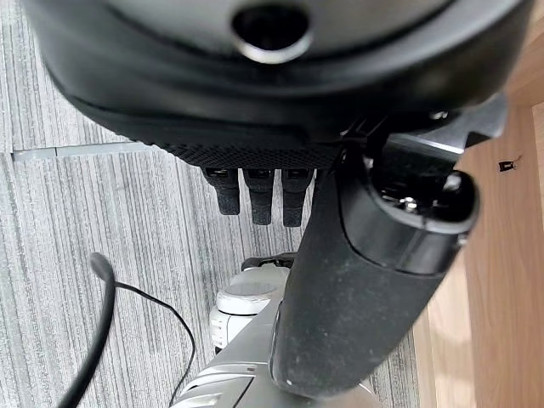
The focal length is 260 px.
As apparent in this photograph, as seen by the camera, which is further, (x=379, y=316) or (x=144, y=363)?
(x=144, y=363)

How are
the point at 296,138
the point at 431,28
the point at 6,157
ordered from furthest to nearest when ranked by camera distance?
the point at 6,157 → the point at 296,138 → the point at 431,28

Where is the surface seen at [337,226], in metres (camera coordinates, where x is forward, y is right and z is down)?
(0.077, 0.016, 0.004)

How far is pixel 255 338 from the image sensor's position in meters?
0.186

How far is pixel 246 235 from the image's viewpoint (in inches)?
23.66

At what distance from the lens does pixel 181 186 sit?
1.899 ft

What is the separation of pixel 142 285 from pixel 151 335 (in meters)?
0.113

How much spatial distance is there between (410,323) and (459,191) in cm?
4.3

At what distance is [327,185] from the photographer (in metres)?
0.081

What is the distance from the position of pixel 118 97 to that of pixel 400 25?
58 mm

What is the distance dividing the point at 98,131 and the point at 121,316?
0.399m

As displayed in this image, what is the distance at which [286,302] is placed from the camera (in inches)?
4.42

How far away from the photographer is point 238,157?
0.284 feet

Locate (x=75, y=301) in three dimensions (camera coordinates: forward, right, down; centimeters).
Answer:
(53.5, -43.7, 18.3)

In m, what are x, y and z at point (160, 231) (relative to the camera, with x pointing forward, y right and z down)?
(0.562, -0.272, 0.039)

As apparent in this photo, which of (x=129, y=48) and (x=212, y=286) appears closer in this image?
(x=129, y=48)

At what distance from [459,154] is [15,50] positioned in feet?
2.750

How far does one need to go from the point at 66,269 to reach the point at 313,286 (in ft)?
2.112

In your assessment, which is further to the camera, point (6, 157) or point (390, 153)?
point (6, 157)

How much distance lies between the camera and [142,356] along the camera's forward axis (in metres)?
0.561

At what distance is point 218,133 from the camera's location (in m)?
0.065

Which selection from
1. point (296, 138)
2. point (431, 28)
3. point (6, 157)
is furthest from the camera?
point (6, 157)

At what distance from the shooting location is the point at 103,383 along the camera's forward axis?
54.8 centimetres
